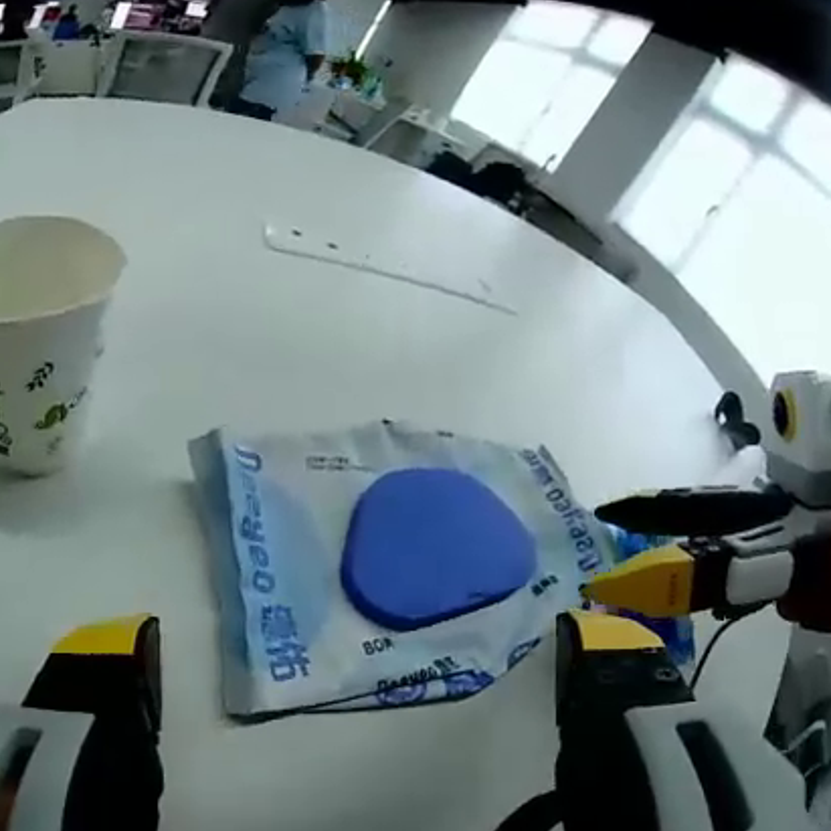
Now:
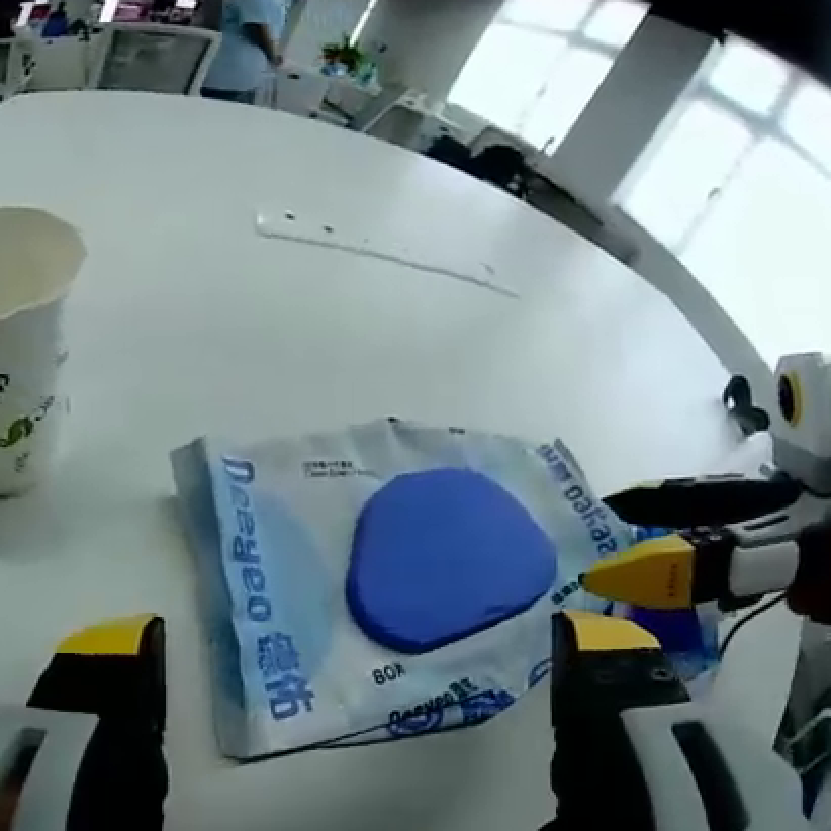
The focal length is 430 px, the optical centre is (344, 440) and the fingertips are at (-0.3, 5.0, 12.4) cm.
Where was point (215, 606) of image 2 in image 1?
[225, 577]
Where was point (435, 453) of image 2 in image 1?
[425, 454]
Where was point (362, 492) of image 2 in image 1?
[358, 485]
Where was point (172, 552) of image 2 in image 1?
[187, 532]
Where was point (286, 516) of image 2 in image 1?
[289, 502]
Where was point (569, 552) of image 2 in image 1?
[548, 548]
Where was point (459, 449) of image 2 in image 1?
[448, 452]
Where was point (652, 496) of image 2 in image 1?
[649, 505]
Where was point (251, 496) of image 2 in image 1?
[259, 483]
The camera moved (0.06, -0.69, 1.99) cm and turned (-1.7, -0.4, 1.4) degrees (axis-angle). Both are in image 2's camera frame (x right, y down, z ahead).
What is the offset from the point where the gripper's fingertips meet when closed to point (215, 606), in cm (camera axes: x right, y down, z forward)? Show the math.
Match in image 1: (225, 577)
Lens distortion: too large to triangulate
Depth by eye ≈ 12.6 cm
Right of the camera ≈ -4.1 cm
Down from the camera ≈ 5.3 cm
From the fingertips = (right, down, depth) - fingertips = (-4.1, 5.3, 12.6) - (-0.3, 5.0, 12.4) = (-3.8, 0.3, 0.2) cm
Would closing now pinch that exact spot? maybe
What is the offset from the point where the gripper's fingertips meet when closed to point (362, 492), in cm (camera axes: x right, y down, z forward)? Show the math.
Match in image 1: (358, 485)
Lens distortion: small
Without the rotation = (358, 485) rotated by (1.7, 0.4, -1.4) degrees = (362, 472)
Shift in y = 472 - 492 = -20 px
Pixels from centre = 472 - 440 = 32 px
Depth = (focal length × move down - pixels from centre × move ahead) / shift = (430 × (-0.69) - 32 × 1.99) / (-20) = (-296.7 - 63.68) / (-20) = -360.38 / (-20) = 18.0 cm
Right of the camera = (x - centre x) × depth / focal length = (362 - 344) × 18.0 / 430 = 0.8 cm
Down from the camera = (y - centre y) × depth / focal length = (492 - 440) × 18.0 / 430 = 2.2 cm
From the fingertips = (right, down, depth) - fingertips = (0.8, 2.2, 18.0) - (-0.3, 5.0, 12.4) = (1.1, -2.8, 5.6) cm
Would closing now pinch that exact spot? no
